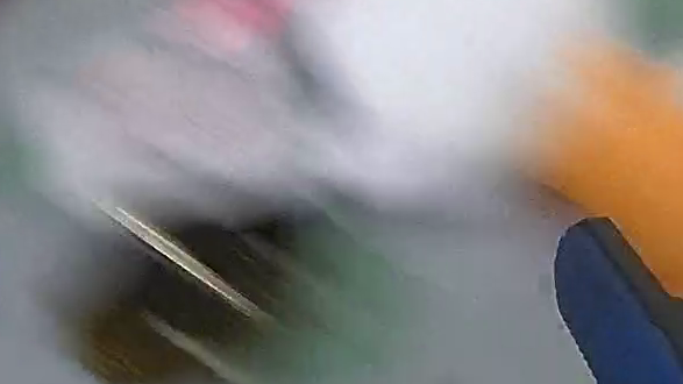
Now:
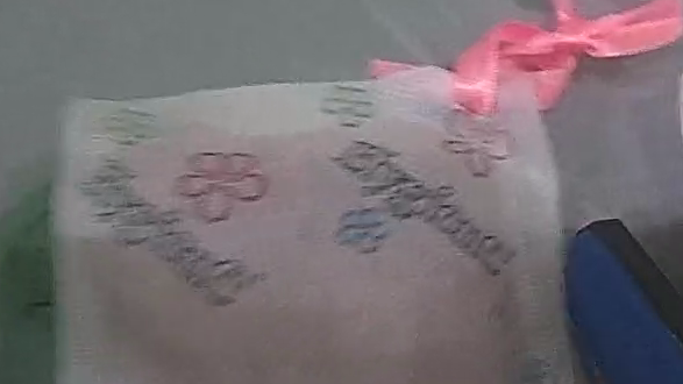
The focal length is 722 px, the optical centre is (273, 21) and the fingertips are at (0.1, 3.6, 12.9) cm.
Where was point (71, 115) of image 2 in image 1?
[47, 126]
